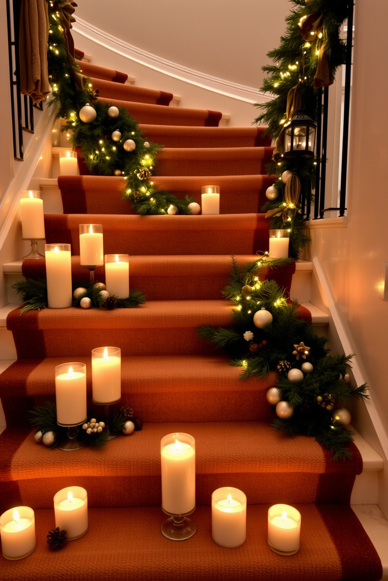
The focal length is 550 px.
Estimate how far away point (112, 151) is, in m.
2.615
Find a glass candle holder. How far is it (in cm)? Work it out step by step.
Location: (58, 275)
Opposite edges: (57, 244), (60, 308)
Span in pixels = √((60 - 57)² + (308 - 244)²) = 64 px
Actual span ≈ 23.2 cm
Distance = focal length × actual span / span in pixels = 550 × 23.2 / 64 = 199.4 cm
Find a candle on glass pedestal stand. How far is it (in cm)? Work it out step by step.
Location: (178, 484)
Opposite edges: (178, 433), (178, 540)
Span in pixels = 540 - 433 = 107 px
Actual span ≈ 29.8 cm
Distance = focal length × actual span / span in pixels = 550 × 29.8 / 107 = 153.2 cm
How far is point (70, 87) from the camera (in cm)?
273.1
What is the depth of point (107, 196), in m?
2.522
